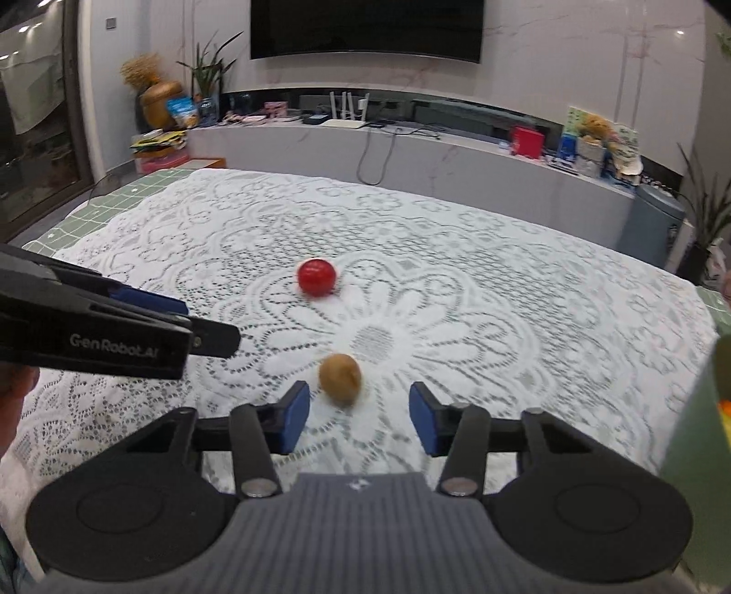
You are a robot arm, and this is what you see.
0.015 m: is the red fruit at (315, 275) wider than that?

yep

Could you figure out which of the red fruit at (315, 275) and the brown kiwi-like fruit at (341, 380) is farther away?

red fruit

